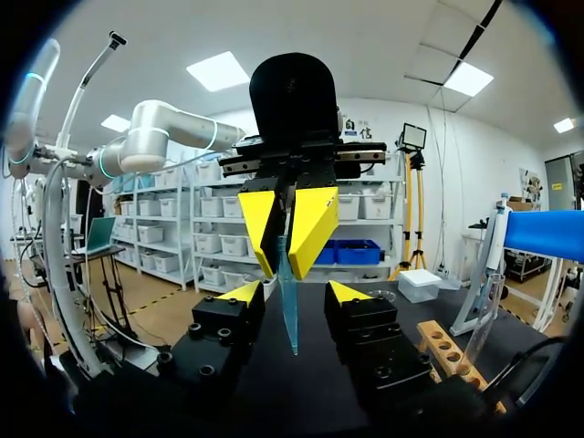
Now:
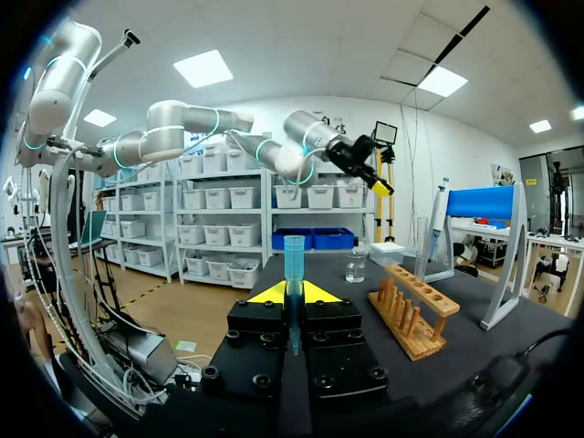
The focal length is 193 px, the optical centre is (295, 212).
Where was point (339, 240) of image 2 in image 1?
[365, 255]
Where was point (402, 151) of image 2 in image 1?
[432, 157]
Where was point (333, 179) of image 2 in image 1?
[359, 187]
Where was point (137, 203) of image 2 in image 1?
[154, 209]
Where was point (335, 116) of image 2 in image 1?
[360, 119]
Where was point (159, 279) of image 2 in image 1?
[174, 286]
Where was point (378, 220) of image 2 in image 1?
[406, 233]
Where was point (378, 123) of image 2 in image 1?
[406, 125]
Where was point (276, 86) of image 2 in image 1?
hidden
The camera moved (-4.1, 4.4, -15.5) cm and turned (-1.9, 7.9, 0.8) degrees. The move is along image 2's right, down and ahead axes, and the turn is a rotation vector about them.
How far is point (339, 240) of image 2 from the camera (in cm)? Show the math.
Match in image 1: (365, 255)
Lens distortion: small
Without the rotation = (365, 255) rotated by (1.9, -7.9, -0.8) degrees = (336, 246)
Parallax in y = 246 - 240 = 6 px, too small to triangulate
Depth: about 190.0 cm
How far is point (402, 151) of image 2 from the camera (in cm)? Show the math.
Match in image 1: (432, 157)
Lens distortion: too large to triangulate
Depth: about 243.6 cm
